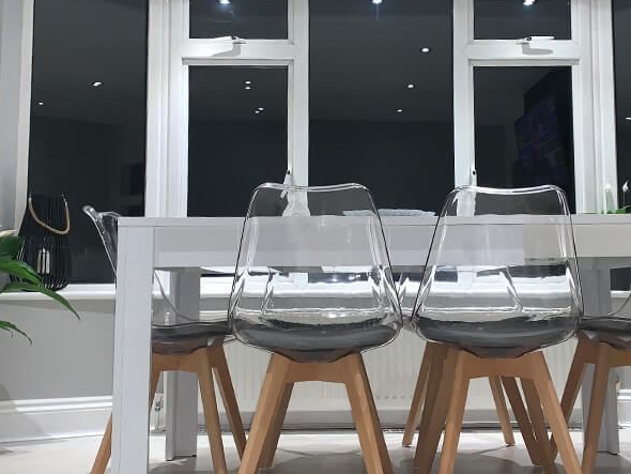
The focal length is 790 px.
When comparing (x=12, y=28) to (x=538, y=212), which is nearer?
(x=538, y=212)

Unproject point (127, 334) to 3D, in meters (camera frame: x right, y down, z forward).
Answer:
(-0.48, 0.25, 2.04)

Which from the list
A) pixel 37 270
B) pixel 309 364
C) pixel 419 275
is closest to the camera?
pixel 309 364

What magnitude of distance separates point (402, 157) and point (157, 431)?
168cm

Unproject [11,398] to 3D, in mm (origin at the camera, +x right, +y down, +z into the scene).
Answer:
(-1210, 642, 3239)

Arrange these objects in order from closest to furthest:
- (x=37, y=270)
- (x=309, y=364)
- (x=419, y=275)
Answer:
1. (x=309, y=364)
2. (x=419, y=275)
3. (x=37, y=270)

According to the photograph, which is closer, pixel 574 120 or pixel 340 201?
pixel 340 201

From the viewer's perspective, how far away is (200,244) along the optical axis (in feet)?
6.74

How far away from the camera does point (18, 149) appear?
11.6ft

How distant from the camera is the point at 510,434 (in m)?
2.87

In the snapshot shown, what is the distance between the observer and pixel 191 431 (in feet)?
9.19

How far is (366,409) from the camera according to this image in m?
1.94

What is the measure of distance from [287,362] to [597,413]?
3.06 feet

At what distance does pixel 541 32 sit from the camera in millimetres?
3821

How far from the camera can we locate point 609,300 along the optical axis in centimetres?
275

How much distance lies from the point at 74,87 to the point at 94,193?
50cm

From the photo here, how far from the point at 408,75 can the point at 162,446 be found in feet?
6.76

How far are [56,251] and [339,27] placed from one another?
1.71m

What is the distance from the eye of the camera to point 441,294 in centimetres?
198

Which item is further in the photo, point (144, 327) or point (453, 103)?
point (453, 103)

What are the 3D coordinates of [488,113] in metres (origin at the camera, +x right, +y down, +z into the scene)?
(0.85, -0.61, 3.82)

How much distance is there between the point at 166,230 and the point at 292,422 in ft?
5.13

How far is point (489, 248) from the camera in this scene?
1975 mm
